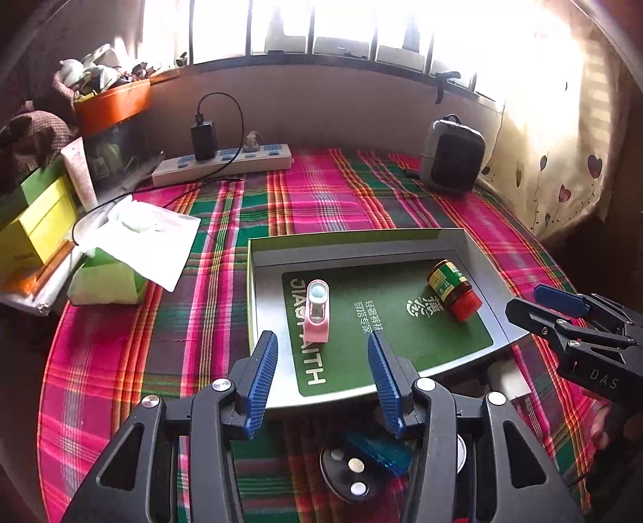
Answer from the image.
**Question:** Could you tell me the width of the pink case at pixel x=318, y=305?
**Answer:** 0.7 inches

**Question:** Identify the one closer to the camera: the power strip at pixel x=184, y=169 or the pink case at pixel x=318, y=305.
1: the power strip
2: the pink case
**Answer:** 2

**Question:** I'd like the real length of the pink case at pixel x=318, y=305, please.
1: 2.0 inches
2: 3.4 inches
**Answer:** 1

